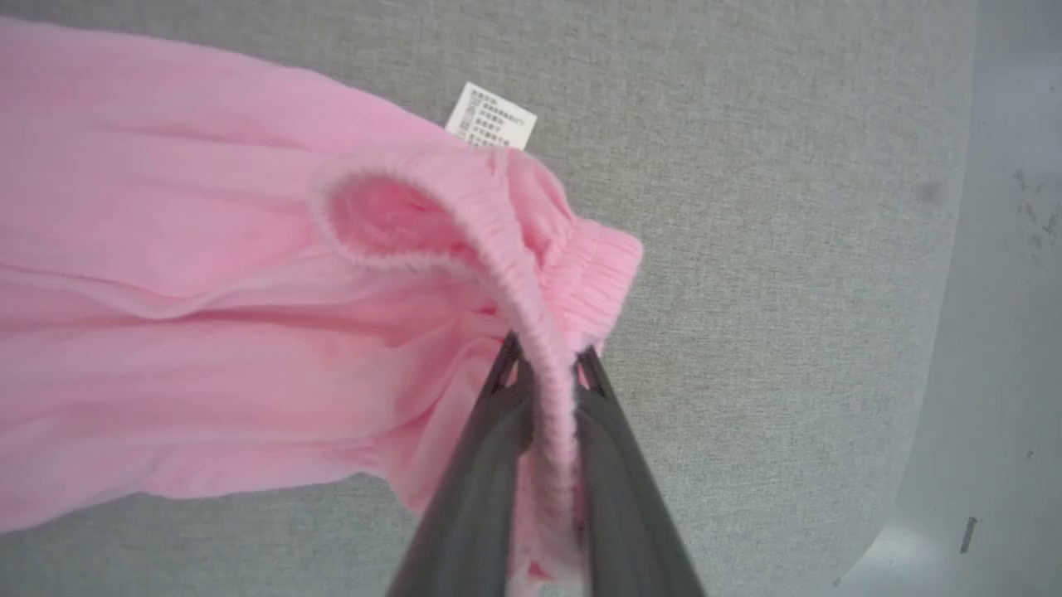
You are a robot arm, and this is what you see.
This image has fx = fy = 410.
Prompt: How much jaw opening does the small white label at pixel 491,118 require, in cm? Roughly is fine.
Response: 2

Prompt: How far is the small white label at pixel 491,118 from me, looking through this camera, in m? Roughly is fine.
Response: 0.14

